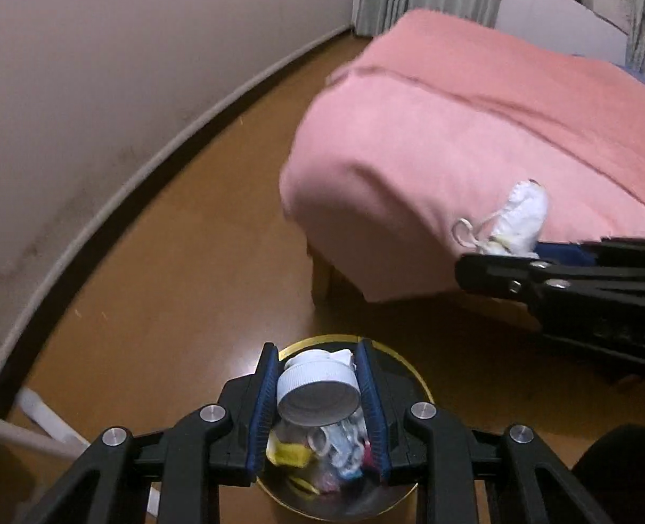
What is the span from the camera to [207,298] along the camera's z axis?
2.243ft

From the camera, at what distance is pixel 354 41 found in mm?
2061

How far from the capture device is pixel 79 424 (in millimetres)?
467

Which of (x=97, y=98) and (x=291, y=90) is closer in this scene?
(x=97, y=98)

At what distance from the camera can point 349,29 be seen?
203.9cm

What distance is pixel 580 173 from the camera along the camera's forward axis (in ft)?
1.47

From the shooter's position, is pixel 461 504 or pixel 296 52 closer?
pixel 461 504

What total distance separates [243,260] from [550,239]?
0.64 meters

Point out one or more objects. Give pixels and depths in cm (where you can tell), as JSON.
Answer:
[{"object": "white ribbed plastic bottle cap", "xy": [318, 395], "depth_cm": 10.5}, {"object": "pink blanket", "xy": [499, 126], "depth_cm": 49.4}, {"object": "brown wooden floor", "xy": [185, 254], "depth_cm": 75.1}, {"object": "dark baseboard", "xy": [119, 224], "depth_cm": 75.0}, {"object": "cloth", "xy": [518, 217]}]

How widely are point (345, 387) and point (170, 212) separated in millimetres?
868

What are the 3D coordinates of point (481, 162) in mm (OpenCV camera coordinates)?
(209, -130, 378)

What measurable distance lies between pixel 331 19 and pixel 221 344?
2016mm

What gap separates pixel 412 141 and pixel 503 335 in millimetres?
548

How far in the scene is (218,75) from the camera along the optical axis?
3.116ft

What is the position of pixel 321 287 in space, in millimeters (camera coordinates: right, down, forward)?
(-1, 52, 665)

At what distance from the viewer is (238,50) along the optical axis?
0.99 m

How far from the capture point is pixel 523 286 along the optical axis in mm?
106
